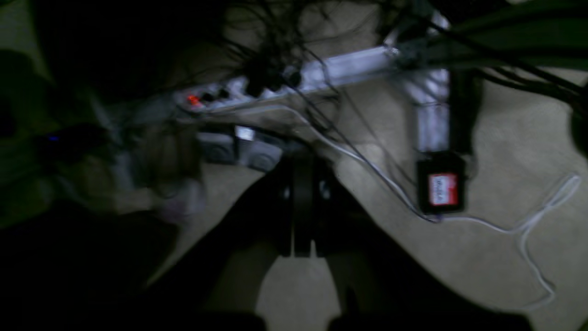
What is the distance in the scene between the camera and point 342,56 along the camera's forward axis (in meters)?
0.546

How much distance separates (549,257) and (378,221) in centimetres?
54.1

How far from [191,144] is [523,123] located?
2.862 ft

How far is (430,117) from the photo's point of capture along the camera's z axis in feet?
1.859

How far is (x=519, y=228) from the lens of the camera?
2.409ft

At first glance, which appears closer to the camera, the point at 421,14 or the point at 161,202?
the point at 421,14

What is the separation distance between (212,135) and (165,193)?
25.0 cm

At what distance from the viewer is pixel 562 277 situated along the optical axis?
2.522 ft

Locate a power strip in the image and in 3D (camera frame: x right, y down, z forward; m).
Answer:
(240,88), at (-0.124, -0.170, 0.529)

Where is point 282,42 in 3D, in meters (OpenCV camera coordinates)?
(-0.036, -0.284, 0.561)

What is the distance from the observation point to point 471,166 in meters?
0.688

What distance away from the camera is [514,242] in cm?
75.1

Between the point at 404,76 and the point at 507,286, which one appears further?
the point at 507,286

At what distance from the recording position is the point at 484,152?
672mm

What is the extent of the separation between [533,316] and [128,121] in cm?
139.4

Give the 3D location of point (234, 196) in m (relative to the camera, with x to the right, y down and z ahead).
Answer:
(-0.186, 0.080, 0.717)

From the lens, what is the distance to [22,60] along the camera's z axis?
2.162 feet
